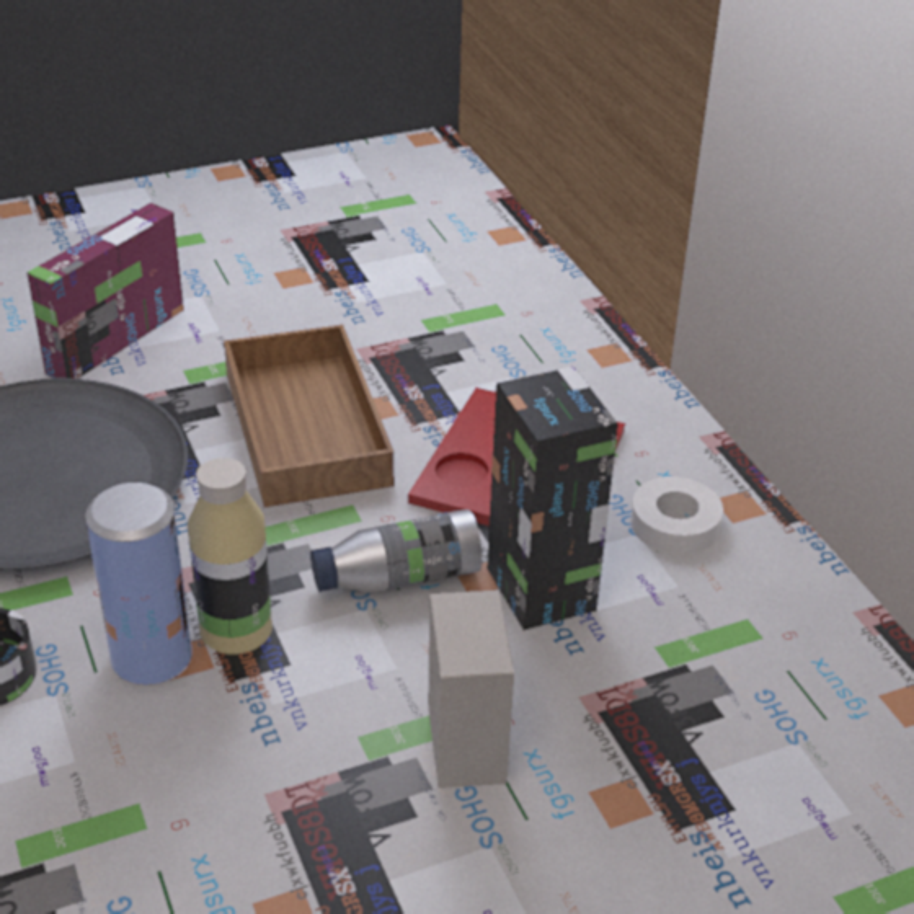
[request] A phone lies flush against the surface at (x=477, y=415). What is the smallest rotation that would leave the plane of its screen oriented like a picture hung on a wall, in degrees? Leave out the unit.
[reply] 90
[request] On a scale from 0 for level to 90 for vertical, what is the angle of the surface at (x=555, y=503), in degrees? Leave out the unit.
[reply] 90
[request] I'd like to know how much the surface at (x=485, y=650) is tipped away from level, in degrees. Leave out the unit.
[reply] 0
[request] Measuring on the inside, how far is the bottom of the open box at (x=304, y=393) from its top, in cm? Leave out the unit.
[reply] 3
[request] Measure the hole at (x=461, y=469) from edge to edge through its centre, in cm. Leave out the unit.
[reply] 4
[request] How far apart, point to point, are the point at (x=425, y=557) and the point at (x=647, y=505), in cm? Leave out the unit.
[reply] 18
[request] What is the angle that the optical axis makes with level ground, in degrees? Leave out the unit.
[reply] 39
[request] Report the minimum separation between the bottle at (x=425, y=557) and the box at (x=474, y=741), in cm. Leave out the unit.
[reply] 10
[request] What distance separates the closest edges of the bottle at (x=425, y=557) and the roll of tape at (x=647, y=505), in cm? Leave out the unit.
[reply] 13
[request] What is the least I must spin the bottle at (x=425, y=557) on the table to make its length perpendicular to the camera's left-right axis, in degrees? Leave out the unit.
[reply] 71
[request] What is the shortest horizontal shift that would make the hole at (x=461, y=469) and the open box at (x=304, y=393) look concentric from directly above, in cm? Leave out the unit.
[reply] 14
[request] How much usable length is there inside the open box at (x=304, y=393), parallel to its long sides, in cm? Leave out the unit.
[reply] 17
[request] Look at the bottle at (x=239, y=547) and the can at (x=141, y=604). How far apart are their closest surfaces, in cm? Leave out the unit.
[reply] 1
